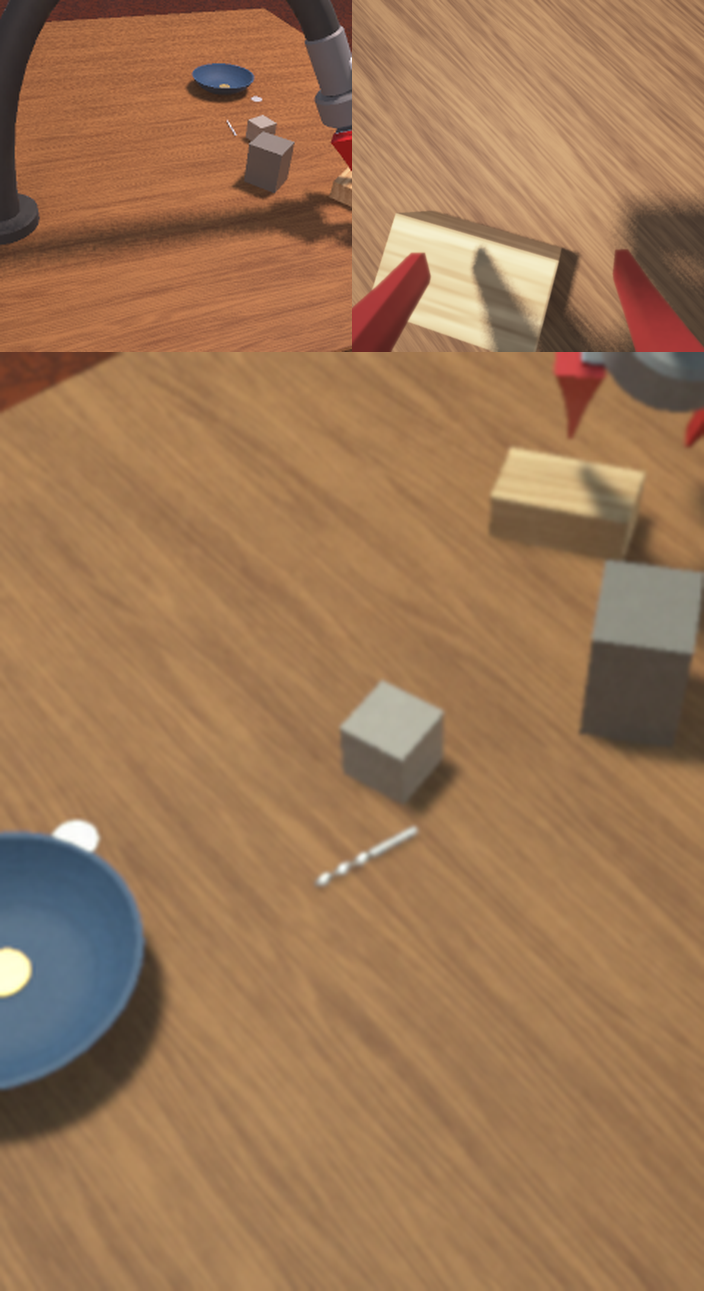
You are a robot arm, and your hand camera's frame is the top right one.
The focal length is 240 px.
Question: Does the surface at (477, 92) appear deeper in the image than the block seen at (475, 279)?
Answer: Yes.

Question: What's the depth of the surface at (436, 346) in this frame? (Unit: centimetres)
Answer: ~13.7 centimetres.

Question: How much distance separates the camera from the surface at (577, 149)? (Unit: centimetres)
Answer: ~13.4 centimetres.

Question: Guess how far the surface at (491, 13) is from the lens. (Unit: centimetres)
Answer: ~15.2 centimetres.

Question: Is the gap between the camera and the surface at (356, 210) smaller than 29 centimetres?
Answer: Yes.

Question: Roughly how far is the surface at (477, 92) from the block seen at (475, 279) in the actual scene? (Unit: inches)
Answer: ~4.1 inches.

